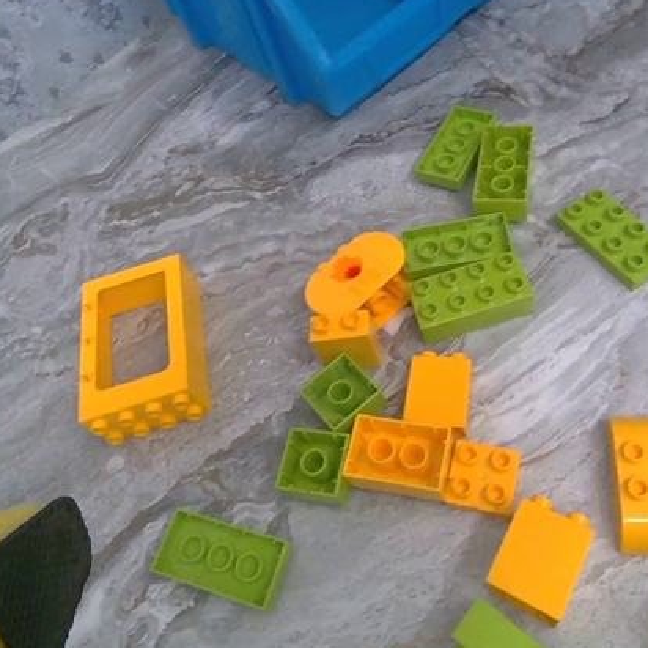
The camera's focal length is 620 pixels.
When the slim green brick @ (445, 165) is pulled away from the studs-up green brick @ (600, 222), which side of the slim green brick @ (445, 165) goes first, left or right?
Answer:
left
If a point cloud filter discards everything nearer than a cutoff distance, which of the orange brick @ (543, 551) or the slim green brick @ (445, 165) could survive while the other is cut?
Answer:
the slim green brick
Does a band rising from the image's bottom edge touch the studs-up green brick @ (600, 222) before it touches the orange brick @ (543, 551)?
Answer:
no
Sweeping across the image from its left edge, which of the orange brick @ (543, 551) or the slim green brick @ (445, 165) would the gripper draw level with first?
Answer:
the slim green brick
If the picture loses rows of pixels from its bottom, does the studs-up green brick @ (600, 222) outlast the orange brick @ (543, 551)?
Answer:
yes
